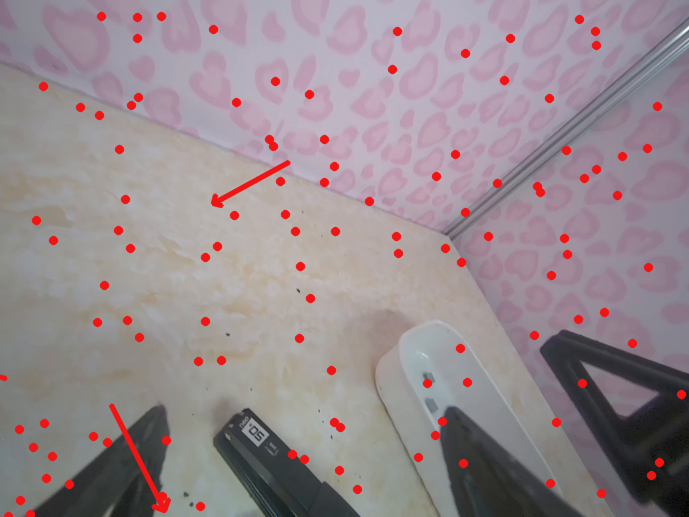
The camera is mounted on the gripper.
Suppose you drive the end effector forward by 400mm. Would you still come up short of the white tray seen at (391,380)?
no

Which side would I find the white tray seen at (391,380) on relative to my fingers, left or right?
right

